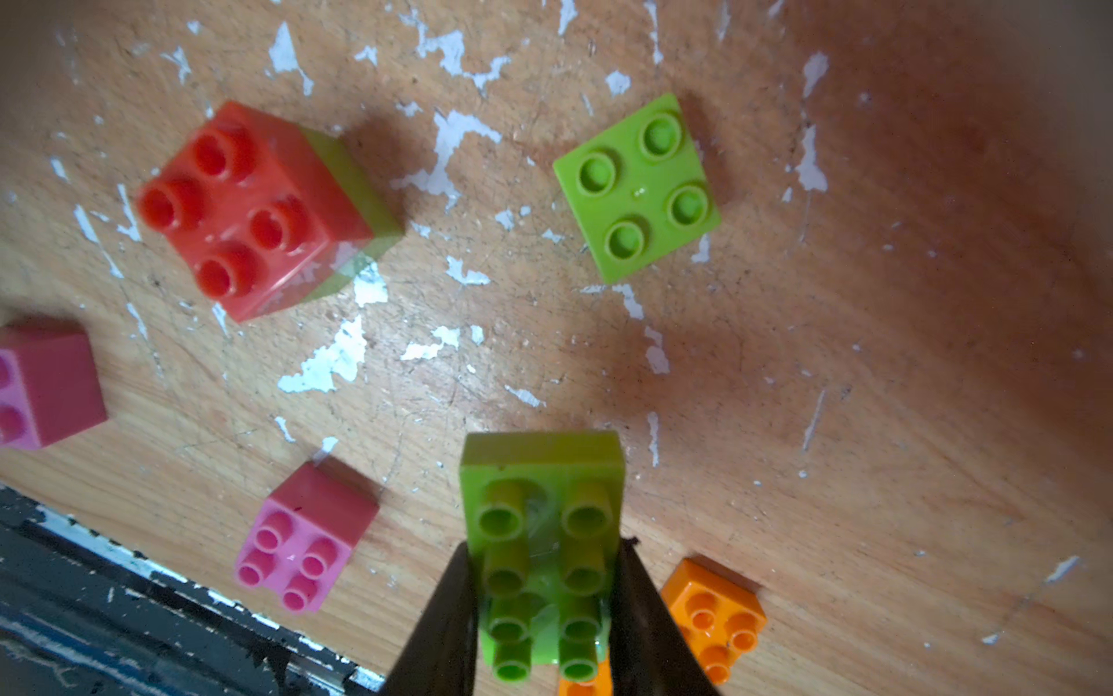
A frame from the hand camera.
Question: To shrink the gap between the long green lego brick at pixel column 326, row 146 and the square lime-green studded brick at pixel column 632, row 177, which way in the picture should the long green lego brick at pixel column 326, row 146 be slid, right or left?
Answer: right

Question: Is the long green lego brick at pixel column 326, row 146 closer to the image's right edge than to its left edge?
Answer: no

